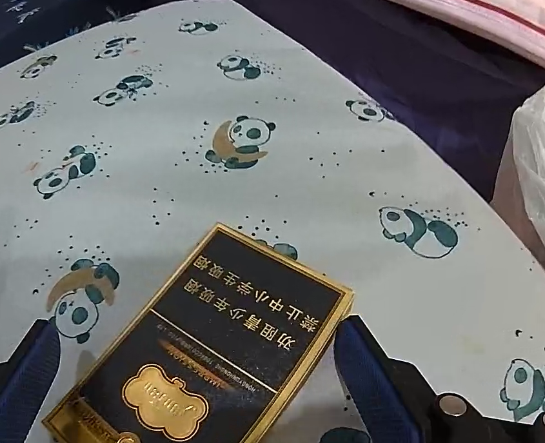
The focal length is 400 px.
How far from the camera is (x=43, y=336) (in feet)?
0.301

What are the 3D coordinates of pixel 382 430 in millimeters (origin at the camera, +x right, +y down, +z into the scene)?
(27, 48, 82)

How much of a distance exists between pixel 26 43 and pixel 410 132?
1.791 feet

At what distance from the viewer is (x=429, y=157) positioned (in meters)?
0.180

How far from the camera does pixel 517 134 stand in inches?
6.61

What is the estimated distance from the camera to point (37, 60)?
0.271 metres

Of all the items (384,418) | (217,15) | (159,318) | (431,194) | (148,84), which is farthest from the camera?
(217,15)

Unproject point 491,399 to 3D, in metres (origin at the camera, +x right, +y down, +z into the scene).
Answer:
(0.075, 0.057, 0.108)

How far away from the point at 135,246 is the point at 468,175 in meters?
0.501

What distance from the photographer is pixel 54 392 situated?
114 millimetres

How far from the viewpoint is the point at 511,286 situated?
0.133 meters

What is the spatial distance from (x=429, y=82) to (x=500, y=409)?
17.55 inches

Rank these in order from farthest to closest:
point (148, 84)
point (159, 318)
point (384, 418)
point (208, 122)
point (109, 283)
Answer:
point (148, 84) > point (208, 122) > point (109, 283) > point (159, 318) > point (384, 418)

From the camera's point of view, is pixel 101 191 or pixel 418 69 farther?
pixel 418 69

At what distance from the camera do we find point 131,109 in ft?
0.684

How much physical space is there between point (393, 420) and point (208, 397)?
5.1cm

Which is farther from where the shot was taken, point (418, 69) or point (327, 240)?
point (418, 69)

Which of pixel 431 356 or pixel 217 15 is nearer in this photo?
pixel 431 356

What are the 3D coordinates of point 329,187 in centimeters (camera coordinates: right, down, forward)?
(2.4, -1.4, 16.8)

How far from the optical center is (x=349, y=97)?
0.209 metres

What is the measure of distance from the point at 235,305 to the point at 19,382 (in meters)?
0.067

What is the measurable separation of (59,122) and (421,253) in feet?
0.670

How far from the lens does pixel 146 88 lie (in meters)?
0.221
